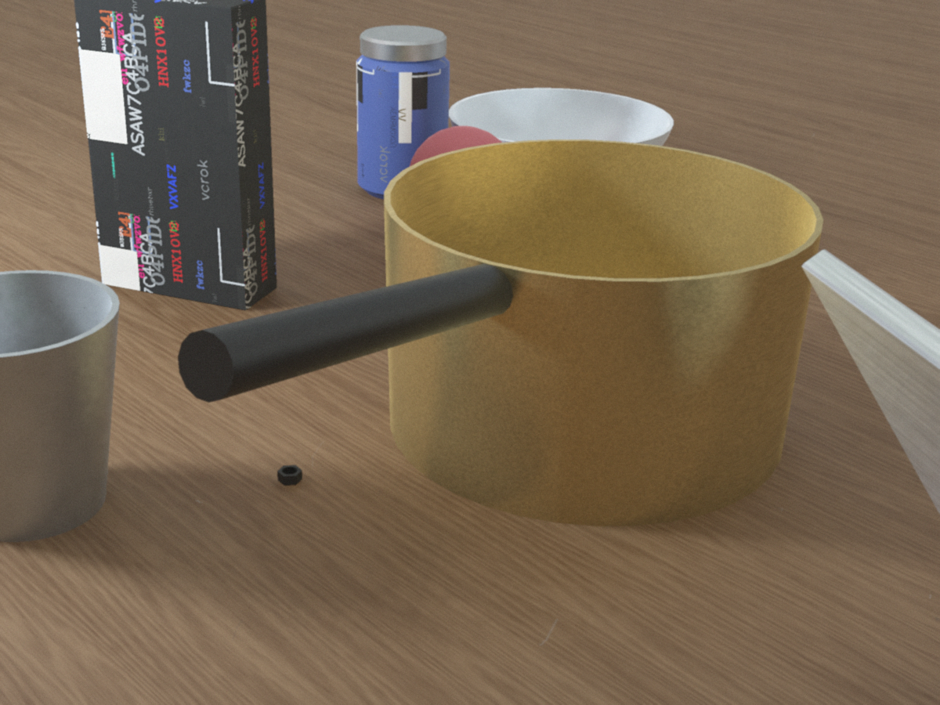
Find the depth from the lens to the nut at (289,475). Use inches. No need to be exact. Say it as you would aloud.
Twenty-three inches
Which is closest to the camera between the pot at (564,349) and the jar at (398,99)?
The pot
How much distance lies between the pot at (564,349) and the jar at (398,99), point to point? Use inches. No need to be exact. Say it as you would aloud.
Seventeen inches
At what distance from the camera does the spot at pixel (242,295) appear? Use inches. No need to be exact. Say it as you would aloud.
Thirty inches
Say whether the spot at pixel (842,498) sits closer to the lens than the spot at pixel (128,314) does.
Yes
